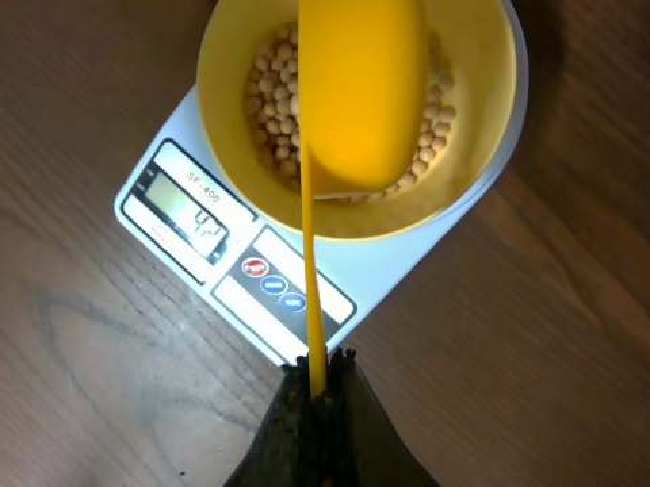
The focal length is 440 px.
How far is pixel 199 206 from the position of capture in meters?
0.242

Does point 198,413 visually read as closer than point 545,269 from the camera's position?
No

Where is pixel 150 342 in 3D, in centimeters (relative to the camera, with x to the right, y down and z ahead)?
(-11.2, 6.4, 27.8)

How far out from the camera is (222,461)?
282mm

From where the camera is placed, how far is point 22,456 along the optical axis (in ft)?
0.982

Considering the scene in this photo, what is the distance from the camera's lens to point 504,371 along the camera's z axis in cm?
25.5

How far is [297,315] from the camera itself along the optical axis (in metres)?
0.244

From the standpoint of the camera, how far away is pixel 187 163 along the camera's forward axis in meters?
0.238

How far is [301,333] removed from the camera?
246 mm

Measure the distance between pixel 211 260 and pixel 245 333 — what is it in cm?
4.6

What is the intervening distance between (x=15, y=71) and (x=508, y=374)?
350 millimetres

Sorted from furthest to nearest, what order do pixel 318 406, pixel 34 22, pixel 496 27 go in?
pixel 34 22 → pixel 496 27 → pixel 318 406

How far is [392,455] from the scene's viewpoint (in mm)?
61

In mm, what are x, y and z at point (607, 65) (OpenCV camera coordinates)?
(146, -92, 229)

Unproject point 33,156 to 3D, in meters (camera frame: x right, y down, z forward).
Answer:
(-0.186, -0.055, 0.271)

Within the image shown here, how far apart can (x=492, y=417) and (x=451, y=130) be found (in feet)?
0.554

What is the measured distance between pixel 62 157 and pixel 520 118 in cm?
26.4

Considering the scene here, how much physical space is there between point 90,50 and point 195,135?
0.315ft

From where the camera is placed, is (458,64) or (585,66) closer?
(458,64)

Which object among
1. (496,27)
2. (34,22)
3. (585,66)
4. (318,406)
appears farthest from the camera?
(34,22)

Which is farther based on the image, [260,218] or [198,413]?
[198,413]

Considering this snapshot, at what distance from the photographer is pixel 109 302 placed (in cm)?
27.7

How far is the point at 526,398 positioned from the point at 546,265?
0.255 ft
